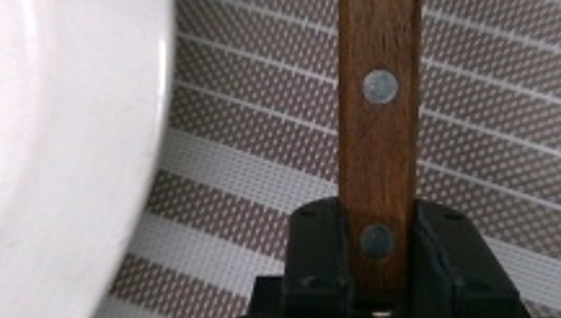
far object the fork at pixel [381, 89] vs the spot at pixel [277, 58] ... spot at pixel [277, 58]
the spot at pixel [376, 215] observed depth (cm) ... 8.9
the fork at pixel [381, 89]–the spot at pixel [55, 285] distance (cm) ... 7.9
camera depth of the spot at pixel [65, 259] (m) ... 0.119
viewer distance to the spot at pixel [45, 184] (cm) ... 13.1
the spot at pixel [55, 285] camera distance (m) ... 0.117
